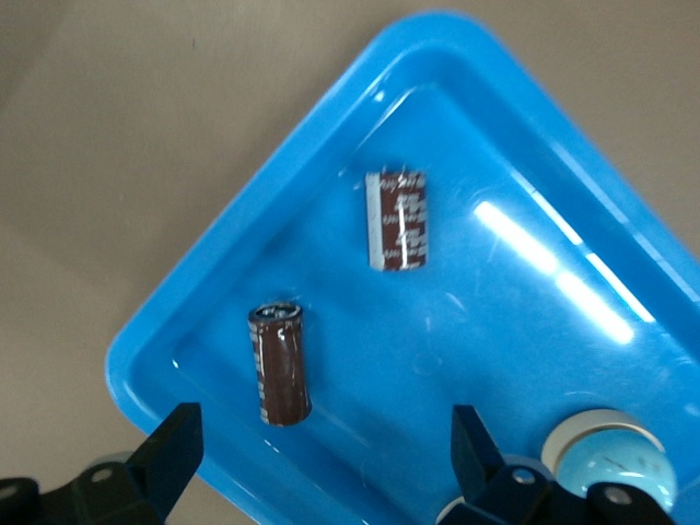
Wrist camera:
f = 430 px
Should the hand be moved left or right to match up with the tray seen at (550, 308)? right
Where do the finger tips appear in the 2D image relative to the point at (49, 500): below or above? above
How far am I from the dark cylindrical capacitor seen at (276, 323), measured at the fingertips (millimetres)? approx. 68 mm
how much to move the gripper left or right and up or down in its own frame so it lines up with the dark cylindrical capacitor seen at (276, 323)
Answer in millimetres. 29 mm left, 29 mm up
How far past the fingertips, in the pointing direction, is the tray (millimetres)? approx. 72 mm
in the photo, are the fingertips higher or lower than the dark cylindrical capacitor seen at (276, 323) lower
